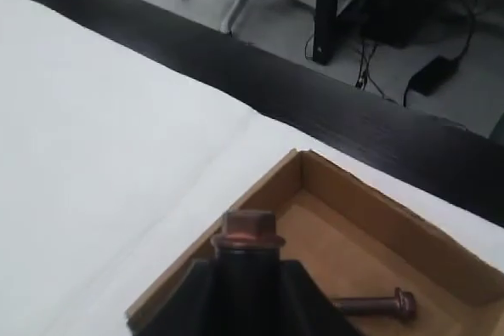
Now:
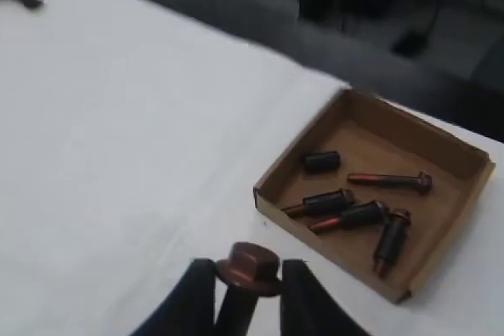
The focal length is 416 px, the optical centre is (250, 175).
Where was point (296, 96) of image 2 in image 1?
[239, 152]
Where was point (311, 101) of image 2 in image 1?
[259, 161]
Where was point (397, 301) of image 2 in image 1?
out of view
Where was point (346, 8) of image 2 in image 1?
[366, 31]
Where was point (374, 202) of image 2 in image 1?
out of view
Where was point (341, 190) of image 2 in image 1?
hidden
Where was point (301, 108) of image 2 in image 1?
[243, 170]
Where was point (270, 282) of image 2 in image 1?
on the gripper
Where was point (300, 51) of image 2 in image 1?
[256, 89]
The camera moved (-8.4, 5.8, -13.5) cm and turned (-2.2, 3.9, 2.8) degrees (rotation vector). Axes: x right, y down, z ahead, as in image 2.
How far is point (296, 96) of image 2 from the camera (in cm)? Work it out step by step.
Match in image 1: (239, 152)
Lens distortion: small
With the camera's turn undone = (239, 152) rotated by (2.2, -3.9, -2.8) degrees = (209, 137)
Shift in x = 209 - 296 = -87 px
Pixels from centre = 209 - 250 = -41 px
Depth = (focal length * move right - pixels from centre * move ahead) / shift = (416 * (-8.4) - (-41) * (-13.5)) / (-87) = (-3494.4 - 553.5) / (-87) = -4047.9 / (-87) = 46.5 cm
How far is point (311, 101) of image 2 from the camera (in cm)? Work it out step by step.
Match in image 1: (259, 161)
Lens distortion: small
With the camera's turn undone = (259, 161) rotated by (2.2, -3.9, -2.8) degrees = (230, 145)
Shift in x = 230 - 311 = -81 px
Pixels from centre = 230 - 250 = -20 px
Depth = (focal length * move right - pixels from centre * move ahead) / shift = (416 * (-8.4) - (-20) * (-13.5)) / (-81) = (-3494.4 - 270) / (-81) = -3764.4 / (-81) = 46.5 cm
